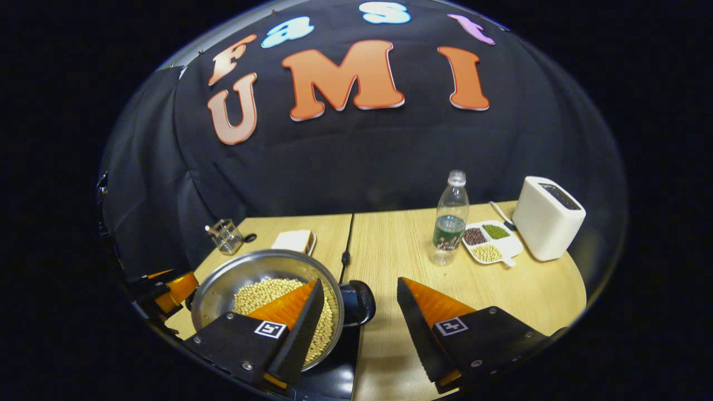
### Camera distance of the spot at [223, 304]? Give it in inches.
7.4 inches.

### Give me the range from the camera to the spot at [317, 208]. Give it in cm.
66.6 centimeters.

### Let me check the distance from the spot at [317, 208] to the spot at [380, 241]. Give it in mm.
315 millimeters.

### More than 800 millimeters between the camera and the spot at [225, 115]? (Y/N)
N.

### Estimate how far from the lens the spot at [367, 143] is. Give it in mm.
514 millimeters.

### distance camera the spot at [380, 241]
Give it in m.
0.452 meters.

